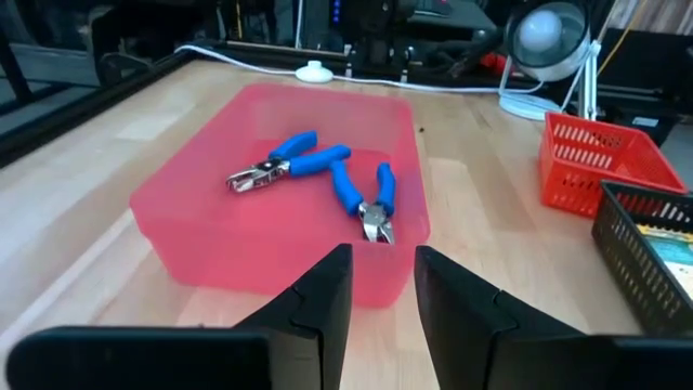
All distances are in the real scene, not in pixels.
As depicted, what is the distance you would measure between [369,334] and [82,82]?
11.682 feet

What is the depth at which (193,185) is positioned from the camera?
0.296m

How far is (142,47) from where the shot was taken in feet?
8.135

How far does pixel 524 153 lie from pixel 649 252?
0.260 m

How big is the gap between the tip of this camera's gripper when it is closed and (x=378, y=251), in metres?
0.103

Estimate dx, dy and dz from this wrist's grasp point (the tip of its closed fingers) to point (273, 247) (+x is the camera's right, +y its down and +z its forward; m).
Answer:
(-0.057, 0.011, 0.108)

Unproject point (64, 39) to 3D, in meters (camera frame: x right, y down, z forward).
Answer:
(-2.963, -1.655, 3.602)

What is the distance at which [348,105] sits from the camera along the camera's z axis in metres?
0.420

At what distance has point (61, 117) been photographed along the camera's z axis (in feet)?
1.387

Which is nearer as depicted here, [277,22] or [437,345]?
[437,345]

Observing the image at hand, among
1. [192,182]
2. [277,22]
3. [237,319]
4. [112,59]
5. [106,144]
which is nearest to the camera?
[237,319]

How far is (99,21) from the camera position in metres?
2.167

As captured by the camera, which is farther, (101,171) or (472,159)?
(472,159)

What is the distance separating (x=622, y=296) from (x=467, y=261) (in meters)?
0.127

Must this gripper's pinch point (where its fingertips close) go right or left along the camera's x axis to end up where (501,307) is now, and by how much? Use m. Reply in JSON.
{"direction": "right", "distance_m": 0.019}

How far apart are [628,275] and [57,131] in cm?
60.2

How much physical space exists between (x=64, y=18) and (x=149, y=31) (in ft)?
7.477

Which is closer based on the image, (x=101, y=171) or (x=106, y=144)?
(x=101, y=171)

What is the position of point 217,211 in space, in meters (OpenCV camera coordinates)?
(-0.124, 0.012, 0.327)

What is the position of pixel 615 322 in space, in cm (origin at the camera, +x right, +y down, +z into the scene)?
(20.4, 9.5, 26.6)

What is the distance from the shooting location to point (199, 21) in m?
2.053

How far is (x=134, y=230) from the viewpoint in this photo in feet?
0.981

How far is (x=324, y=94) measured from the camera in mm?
413

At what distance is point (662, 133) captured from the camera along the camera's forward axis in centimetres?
70.7

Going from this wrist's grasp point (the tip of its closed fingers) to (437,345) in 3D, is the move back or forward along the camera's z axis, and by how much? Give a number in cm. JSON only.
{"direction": "back", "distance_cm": 2.5}

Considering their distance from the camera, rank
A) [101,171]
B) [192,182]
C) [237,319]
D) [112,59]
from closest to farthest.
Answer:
[237,319], [192,182], [101,171], [112,59]

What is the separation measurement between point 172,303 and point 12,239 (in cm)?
15.5
